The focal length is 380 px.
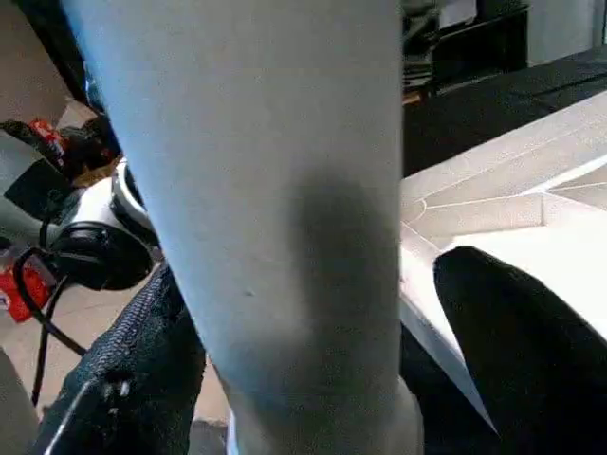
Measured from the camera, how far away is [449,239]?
0.383 m

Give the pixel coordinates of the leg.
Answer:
(276, 209)

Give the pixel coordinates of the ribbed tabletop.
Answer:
[512, 209]
